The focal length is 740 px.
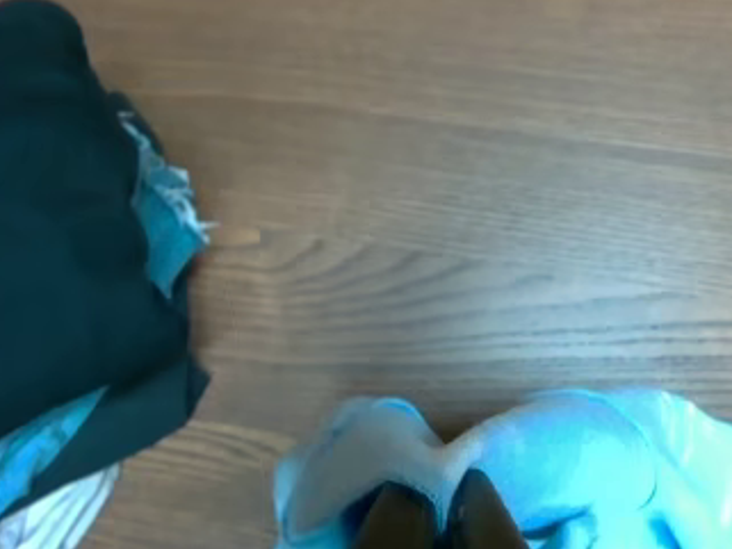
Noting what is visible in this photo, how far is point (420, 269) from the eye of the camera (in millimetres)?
469

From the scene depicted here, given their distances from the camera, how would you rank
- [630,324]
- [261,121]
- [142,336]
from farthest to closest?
[261,121], [630,324], [142,336]

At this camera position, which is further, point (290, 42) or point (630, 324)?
point (290, 42)

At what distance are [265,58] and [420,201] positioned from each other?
145 millimetres

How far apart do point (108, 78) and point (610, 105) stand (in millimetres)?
336

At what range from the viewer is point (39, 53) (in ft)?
1.13

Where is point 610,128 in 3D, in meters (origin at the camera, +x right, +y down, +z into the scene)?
(0.161, -0.096, 0.470)

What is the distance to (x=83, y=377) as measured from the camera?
0.31 metres

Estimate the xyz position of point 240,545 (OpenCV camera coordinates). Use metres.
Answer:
(-0.072, 0.159, 0.455)

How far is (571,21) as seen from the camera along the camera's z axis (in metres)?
0.48

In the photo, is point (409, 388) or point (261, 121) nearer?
point (409, 388)

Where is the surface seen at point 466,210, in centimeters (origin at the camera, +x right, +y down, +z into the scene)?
(6.5, -4.1, 47.2)

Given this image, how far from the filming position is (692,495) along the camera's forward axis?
409 mm

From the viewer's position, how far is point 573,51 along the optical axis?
0.48 metres

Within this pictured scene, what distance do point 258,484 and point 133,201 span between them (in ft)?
0.69

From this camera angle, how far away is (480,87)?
0.48 m

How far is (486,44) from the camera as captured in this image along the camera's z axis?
487 millimetres

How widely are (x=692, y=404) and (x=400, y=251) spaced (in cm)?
20.1

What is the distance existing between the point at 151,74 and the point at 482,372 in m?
0.29

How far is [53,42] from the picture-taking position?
0.35 metres

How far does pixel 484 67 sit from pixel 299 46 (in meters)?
0.12

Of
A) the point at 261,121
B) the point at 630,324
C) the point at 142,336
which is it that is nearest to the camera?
the point at 142,336

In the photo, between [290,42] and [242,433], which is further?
[290,42]
